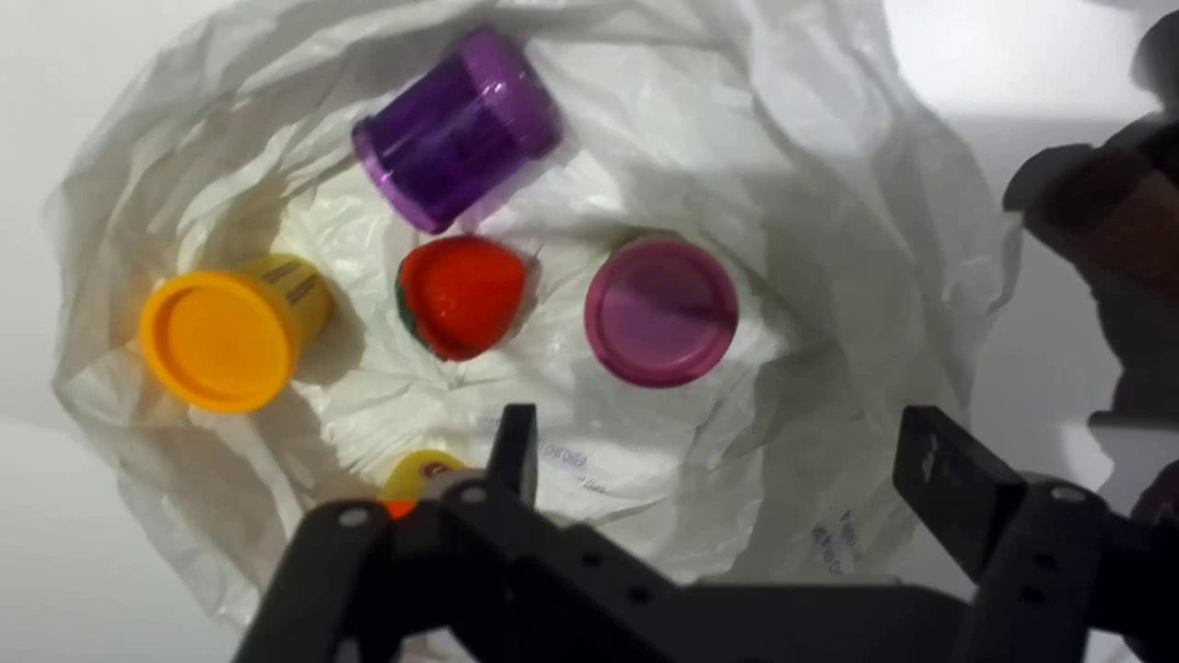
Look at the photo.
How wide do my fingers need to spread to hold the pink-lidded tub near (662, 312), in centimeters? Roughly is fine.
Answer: 5 cm.
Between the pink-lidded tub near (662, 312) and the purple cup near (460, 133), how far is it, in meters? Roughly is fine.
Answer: 0.09 m.
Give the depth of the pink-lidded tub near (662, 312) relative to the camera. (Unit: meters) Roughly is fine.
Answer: 0.23 m.
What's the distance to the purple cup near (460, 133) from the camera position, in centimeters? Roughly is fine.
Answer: 22 cm.
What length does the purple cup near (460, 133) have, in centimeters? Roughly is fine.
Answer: 6 cm.
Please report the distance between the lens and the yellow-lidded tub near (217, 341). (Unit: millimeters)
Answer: 233 mm.
